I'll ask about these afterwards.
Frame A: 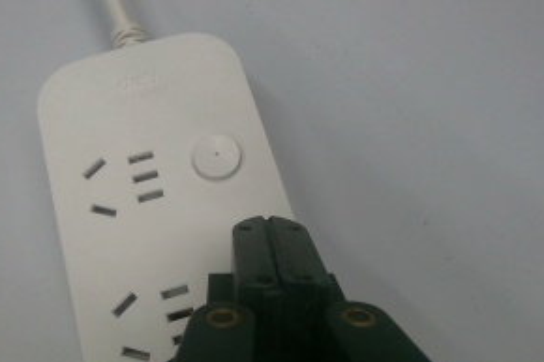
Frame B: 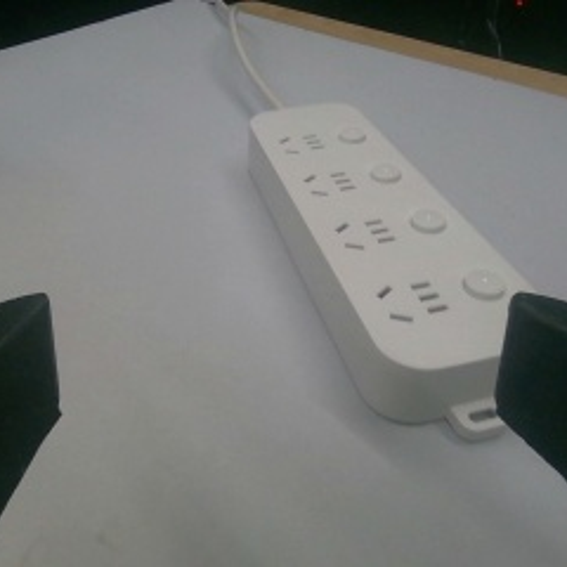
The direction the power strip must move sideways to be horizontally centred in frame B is left.
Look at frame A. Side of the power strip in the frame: left.
